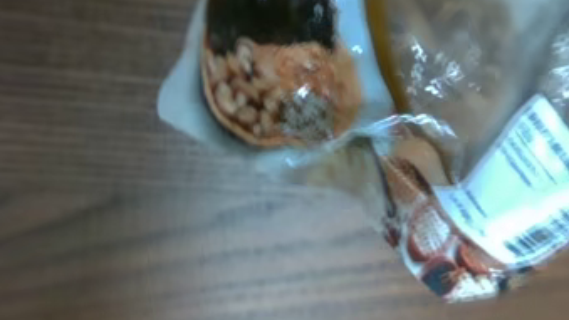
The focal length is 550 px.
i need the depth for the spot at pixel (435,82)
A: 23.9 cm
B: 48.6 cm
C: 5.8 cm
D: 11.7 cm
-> D
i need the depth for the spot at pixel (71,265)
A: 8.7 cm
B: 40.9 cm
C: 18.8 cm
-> C
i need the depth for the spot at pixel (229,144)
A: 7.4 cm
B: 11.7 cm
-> B
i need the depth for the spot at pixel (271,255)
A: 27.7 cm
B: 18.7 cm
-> B
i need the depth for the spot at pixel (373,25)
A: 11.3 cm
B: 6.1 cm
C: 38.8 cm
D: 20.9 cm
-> A
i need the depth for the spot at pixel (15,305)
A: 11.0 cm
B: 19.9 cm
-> B
